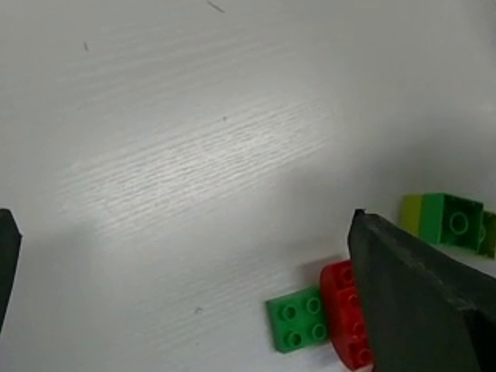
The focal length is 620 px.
Is the 5 centimetres opening of the gripper wide enough for the solid green plastic brick @ (295, 314)?
a. Yes b. No
a. Yes
Picture the camera frozen in place: which way must the red block @ (338, 290) move to reach the horizontal centre of the image?
a. right b. left
b. left
